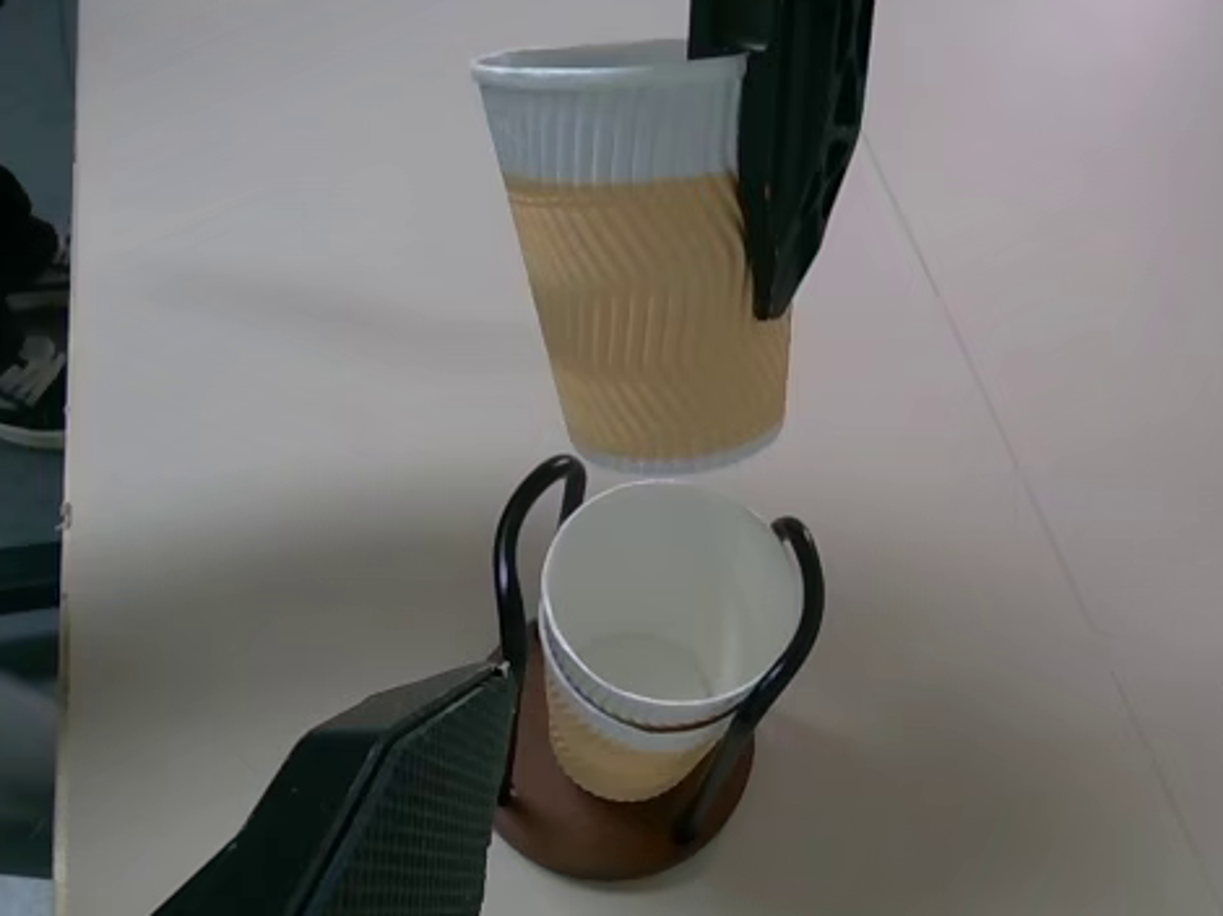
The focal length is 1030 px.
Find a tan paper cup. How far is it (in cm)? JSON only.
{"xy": [612, 134], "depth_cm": 19.5}
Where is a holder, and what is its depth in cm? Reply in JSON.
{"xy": [573, 834], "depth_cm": 34.3}
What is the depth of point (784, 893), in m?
0.357
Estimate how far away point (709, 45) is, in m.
0.202
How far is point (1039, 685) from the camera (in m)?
0.428
